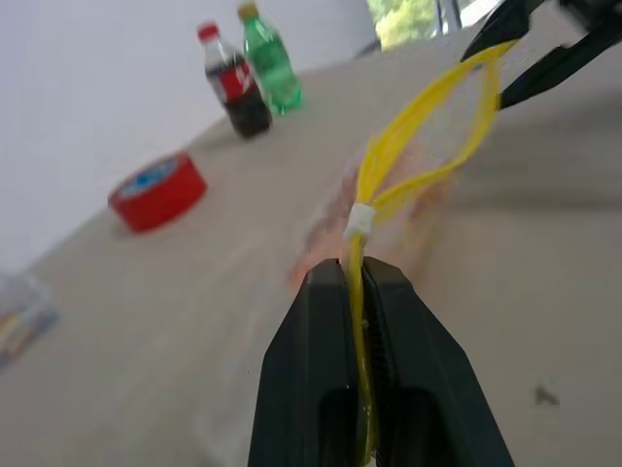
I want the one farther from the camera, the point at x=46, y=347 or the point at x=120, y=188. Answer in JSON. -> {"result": "point at x=120, y=188"}
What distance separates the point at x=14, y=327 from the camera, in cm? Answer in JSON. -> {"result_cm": 34.6}
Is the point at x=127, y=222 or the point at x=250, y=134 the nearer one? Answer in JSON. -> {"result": "point at x=127, y=222"}
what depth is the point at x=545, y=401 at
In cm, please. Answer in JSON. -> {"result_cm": 13.8}
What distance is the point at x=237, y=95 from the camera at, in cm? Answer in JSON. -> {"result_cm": 51.8}
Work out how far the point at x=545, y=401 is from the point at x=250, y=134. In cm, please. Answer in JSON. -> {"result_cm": 50.4}
